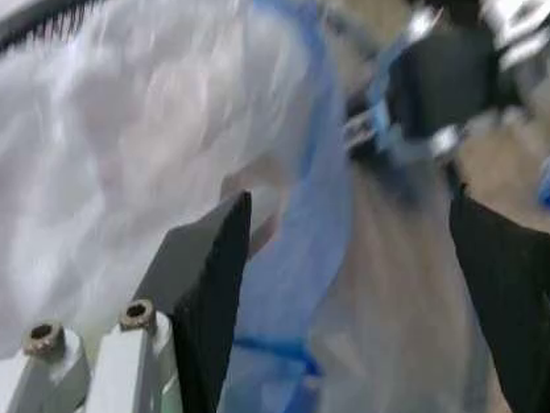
Input: Depth estimate for the point at 484,226, please.
a: 11.5 cm
b: 20.0 cm
Output: a
Input: Looking at this photo, is the point at 525,87 farther from the camera than the point at 542,371?
a: No
b: Yes
Output: b
Input: What depth would a depth sensor at the camera report for the point at 504,40?
a: 13.4 cm
b: 3.6 cm
c: 6.9 cm
d: 1.9 cm
Output: a
Input: Depth to the point at 541,50, please.
a: 12.7 cm
b: 6.2 cm
c: 4.3 cm
d: 8.9 cm
Output: a
Input: Compare the point at 464,4 with the point at 533,160: which one is closer to the camera?
a: the point at 533,160
b: the point at 464,4
Output: a
Input: how far between the point at 525,87 and the point at 484,226
a: 6.7 cm
b: 4.7 cm
Output: b
